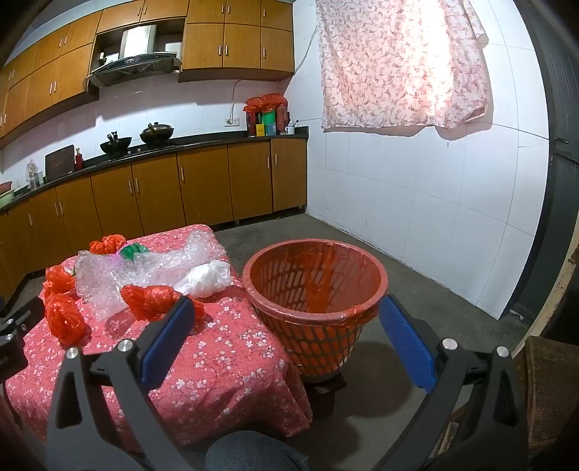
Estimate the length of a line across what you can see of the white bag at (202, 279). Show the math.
Real size ≈ 5.3 cm
Endpoints: (197, 265), (209, 296)
Size in the image = √((209 − 197)² + (296 − 265)²) = 33 px
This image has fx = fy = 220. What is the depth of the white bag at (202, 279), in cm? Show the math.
Depth = focal length × real size / size in the image = 220 × 5.3 / 33 = 35.3 cm
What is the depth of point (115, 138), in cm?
129.6
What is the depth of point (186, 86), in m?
1.695
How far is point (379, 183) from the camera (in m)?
1.369
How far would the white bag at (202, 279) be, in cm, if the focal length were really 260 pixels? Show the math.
Depth = focal length × real size / size in the image = 260 × 5.3 / 33 = 41.8 cm
